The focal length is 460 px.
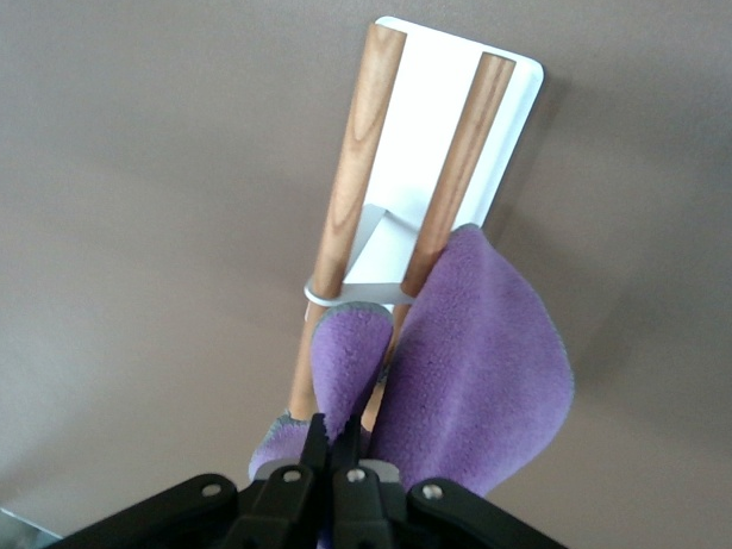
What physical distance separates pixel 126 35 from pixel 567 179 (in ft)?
1.05

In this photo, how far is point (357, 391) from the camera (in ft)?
0.50

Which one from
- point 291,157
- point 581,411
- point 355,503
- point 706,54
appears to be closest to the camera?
point 355,503

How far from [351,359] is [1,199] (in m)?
0.45

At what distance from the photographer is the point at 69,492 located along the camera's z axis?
2.125 ft

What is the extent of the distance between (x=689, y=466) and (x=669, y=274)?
0.17 metres

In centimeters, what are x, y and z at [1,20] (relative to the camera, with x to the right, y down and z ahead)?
(-27.5, -19.1, 35.0)

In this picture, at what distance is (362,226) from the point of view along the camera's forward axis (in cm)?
31.3

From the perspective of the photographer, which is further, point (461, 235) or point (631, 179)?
point (631, 179)

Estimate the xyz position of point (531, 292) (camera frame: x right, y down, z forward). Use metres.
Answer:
(0.070, 0.008, 0.195)

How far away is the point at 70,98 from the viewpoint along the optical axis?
1.194ft

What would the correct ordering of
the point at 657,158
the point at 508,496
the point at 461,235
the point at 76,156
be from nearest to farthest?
the point at 461,235, the point at 657,158, the point at 76,156, the point at 508,496

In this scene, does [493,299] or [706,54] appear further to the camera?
[706,54]

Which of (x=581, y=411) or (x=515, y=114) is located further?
(x=581, y=411)

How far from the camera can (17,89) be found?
0.37 m

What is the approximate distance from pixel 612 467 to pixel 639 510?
0.175 feet

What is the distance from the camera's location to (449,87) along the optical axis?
0.28 m

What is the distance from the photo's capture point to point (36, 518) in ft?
2.34

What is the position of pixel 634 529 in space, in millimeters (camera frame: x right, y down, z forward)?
(237, 225, 399)

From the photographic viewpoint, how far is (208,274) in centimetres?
40.5

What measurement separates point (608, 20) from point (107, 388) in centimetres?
56.8

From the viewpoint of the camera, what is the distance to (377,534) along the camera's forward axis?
0.09m

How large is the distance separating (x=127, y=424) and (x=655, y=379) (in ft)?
1.78
